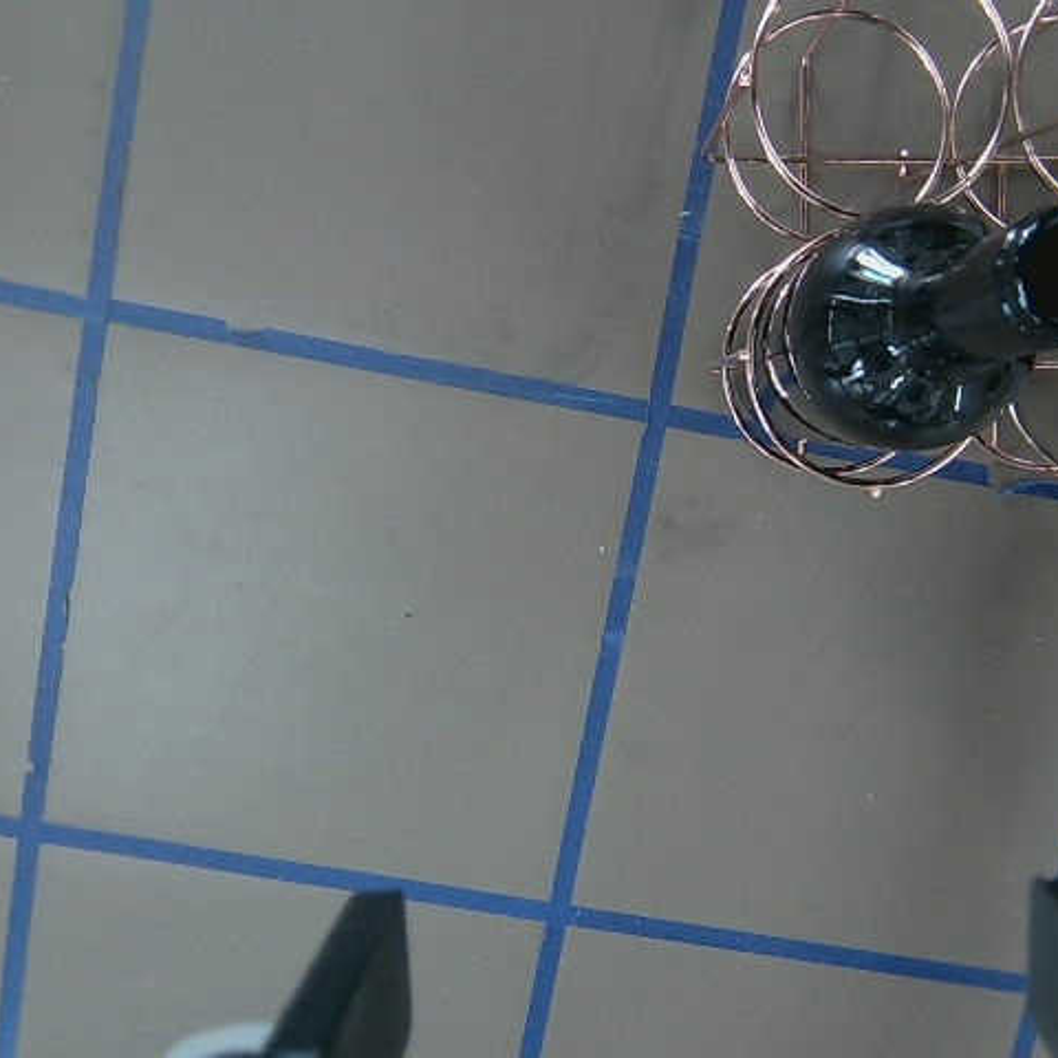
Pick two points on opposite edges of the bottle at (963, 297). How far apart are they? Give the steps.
True span ≈ 6.4 cm
Edges: (963, 210), (963, 439)
Span in pixels = 439 − 210 = 229 px
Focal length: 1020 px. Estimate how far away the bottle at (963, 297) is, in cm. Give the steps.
Depth = focal length × true span / span in pixels = 1020 × 6.4 / 229 = 28.5 cm
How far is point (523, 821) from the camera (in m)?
0.473
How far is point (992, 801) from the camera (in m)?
0.482
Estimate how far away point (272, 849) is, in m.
0.469
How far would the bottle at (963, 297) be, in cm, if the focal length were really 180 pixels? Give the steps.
Depth = focal length × true span / span in pixels = 180 × 6.4 / 229 = 5.0 cm
